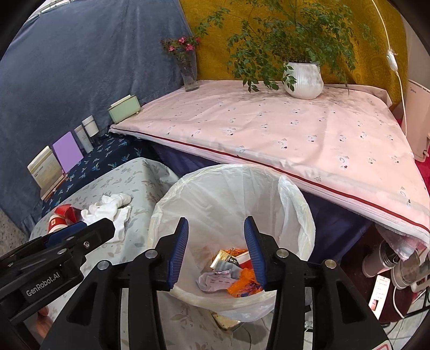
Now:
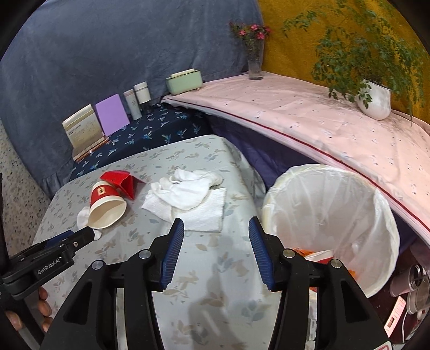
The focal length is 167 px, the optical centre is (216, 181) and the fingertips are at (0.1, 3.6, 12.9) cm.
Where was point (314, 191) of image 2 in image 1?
[221, 192]
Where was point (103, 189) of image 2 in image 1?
[54, 221]
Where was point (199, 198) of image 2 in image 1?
[110, 217]
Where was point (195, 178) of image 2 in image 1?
[110, 201]
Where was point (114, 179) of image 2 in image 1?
[62, 211]
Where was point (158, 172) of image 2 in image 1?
[93, 200]
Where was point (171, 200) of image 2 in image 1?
[92, 221]
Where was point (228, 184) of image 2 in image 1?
[134, 202]
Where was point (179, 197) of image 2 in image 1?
[97, 218]
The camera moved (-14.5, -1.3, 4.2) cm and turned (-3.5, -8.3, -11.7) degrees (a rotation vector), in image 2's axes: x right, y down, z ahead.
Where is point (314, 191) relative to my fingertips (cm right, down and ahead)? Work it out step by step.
In image 1: (221, 192)
Lens distortion: too large to triangulate
Estimated depth ≈ 29.7 cm
Right of the camera ≈ 19.9 cm
Down from the camera ≈ 2.0 cm
From the fingertips = (right, down, depth) − fingertips = (19.9, 2.0, 29.7) − (0.1, 3.6, 12.9) = (19.8, -1.6, 16.8) cm
Would closing now pinch that exact spot? no
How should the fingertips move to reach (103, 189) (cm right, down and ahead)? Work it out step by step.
In image 1: (54, 221)
Lens distortion: too large to triangulate
Estimated depth ≈ 25.6 cm
Right of the camera ≈ -20.7 cm
Down from the camera ≈ 1.6 cm
From the fingertips = (right, down, depth) − fingertips = (-20.7, 1.6, 25.6) − (0.1, 3.6, 12.9) = (-20.8, -2.0, 12.7) cm
Would closing now pinch that exact spot? no
